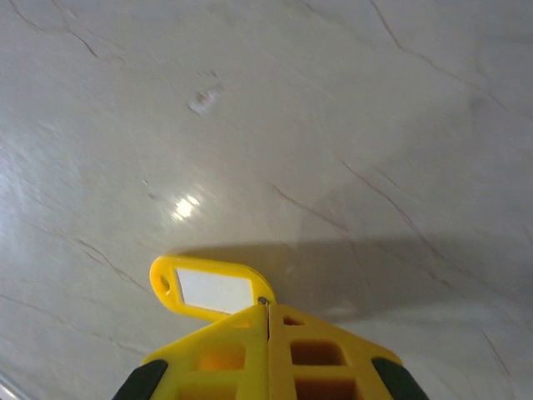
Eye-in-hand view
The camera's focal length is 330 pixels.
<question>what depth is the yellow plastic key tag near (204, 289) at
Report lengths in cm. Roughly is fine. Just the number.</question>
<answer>11</answer>
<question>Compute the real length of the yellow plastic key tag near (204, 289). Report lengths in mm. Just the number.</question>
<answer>44</answer>
